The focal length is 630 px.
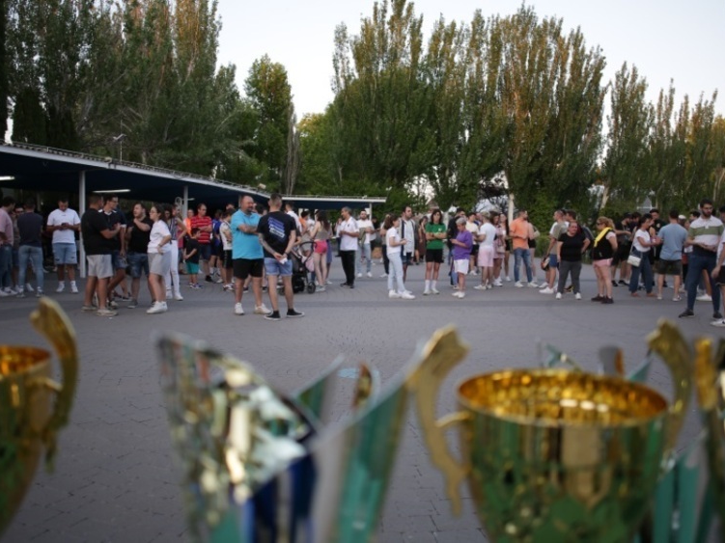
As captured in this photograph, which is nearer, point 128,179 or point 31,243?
point 31,243

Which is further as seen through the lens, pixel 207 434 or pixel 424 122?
pixel 424 122

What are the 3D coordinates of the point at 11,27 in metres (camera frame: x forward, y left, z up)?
(24.98, 13.85, 9.63)

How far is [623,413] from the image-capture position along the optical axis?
0.92 metres

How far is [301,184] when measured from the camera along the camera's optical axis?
49.0 metres

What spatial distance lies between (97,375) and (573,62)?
109 ft

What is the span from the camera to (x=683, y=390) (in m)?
0.94

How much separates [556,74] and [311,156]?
25.4 meters

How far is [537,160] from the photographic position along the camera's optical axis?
3387cm

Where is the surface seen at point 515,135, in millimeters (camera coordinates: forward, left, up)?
(33712, -8172, 7247)

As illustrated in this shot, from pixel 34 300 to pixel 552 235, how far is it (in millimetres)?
9881

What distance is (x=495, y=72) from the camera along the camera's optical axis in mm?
33869

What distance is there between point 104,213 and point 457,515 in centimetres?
979

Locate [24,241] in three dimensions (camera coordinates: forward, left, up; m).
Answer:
(11.54, 6.15, 0.55)

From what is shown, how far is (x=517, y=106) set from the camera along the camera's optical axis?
3346cm

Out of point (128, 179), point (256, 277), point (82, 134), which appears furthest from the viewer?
point (82, 134)

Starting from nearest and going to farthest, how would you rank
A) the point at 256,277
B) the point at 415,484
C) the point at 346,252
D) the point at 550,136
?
the point at 415,484, the point at 256,277, the point at 346,252, the point at 550,136

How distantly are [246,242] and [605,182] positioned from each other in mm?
31056

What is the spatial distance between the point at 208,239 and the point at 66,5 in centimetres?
1661

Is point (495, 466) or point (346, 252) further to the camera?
point (346, 252)

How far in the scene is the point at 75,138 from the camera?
83.2 feet

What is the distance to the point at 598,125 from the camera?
34.0 meters

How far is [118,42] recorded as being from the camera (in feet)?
91.8
